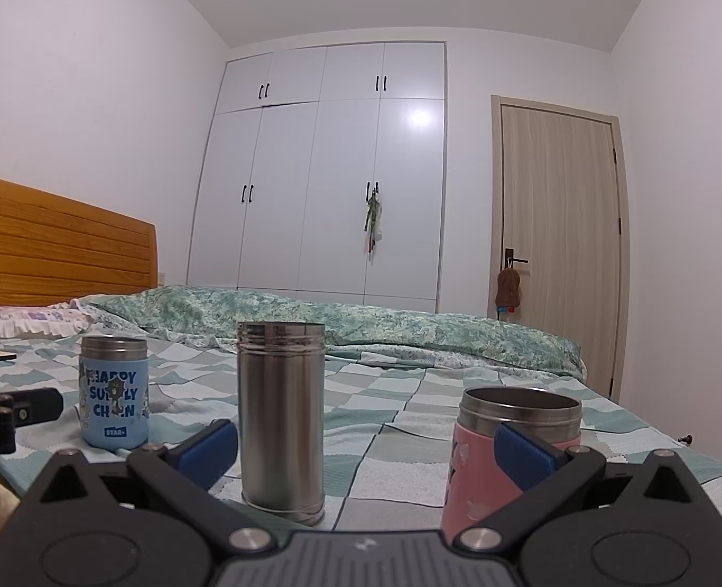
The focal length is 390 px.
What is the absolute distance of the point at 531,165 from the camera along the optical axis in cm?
222.4

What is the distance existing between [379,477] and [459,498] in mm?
153

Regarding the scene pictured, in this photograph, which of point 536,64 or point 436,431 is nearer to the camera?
point 436,431

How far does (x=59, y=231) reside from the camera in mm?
1396

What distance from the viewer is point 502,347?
1.07m

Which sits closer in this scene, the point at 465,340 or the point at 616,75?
the point at 465,340

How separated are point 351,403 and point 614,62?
3.08m

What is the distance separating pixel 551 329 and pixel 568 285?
29.0cm

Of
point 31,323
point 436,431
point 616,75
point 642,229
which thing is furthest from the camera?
point 616,75

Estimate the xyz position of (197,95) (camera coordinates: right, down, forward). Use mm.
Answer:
(-1197, -1478, 2459)

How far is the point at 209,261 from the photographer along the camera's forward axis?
2.58 metres

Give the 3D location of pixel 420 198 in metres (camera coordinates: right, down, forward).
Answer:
(0.361, -0.581, 2.334)

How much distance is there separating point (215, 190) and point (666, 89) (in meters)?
2.98

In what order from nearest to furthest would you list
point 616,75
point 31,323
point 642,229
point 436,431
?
point 436,431, point 31,323, point 642,229, point 616,75

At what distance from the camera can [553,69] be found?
223.4 centimetres

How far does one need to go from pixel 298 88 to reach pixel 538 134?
168.5 centimetres

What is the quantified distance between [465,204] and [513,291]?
0.60m

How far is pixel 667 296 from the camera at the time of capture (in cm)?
162.7

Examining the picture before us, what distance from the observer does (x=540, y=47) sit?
2.26 m

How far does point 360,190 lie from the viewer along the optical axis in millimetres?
2407

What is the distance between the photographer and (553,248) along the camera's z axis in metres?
2.17

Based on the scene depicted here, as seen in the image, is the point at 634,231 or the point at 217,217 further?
the point at 217,217

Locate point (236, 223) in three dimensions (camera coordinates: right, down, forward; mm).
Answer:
(-843, -485, 2558)
